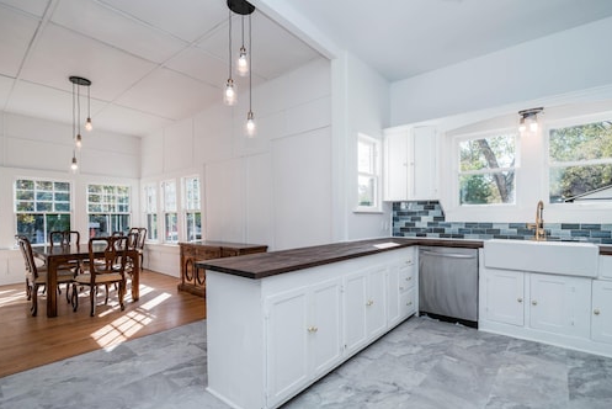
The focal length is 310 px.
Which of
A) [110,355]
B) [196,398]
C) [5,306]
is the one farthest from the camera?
[5,306]

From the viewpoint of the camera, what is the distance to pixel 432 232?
13.4 feet

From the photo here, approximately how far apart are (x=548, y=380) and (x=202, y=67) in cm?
485

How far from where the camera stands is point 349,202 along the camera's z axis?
3634 millimetres

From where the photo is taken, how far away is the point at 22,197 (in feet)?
20.1

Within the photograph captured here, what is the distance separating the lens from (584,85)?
318 cm

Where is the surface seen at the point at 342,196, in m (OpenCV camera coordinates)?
(0.43, -0.08, 3.62)

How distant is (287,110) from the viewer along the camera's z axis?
4.33 m

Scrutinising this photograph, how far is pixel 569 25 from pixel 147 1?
13.5 feet

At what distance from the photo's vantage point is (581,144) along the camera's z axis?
10.6 feet

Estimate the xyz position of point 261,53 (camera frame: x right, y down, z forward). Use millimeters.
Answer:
(-533, -1806, 3894)

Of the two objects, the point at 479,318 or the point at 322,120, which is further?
the point at 322,120

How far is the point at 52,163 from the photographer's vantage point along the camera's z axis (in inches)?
253

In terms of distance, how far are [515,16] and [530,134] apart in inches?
47.6

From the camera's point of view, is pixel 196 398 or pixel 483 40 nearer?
pixel 196 398

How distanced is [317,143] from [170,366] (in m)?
2.85

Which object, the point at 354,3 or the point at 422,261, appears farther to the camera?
the point at 422,261

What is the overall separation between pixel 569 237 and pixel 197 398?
3.77 metres

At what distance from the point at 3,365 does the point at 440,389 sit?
3.55 metres

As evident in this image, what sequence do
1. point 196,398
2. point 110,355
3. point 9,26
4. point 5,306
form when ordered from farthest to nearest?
point 5,306 > point 9,26 > point 110,355 > point 196,398

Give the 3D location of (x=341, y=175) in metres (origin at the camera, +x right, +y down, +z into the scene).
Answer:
(0.42, -0.32, 3.65)

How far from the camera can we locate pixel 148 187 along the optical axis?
7.50 metres

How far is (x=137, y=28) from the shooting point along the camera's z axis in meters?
3.40
